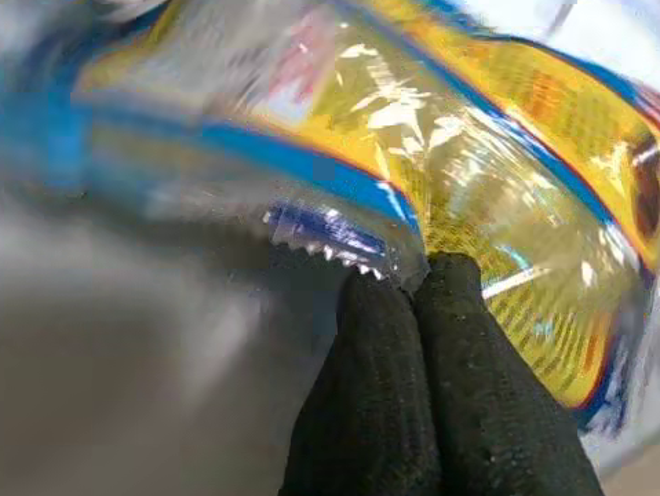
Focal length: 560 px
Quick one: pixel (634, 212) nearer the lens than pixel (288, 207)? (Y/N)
N.
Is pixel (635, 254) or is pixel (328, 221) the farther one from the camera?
Pixel (635, 254).
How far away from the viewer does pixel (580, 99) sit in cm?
11.6 centimeters.
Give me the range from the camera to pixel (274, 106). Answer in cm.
9.6 centimeters.
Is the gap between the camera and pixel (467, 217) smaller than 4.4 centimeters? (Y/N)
N.
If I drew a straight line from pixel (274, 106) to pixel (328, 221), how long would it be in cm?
2.2 centimeters.
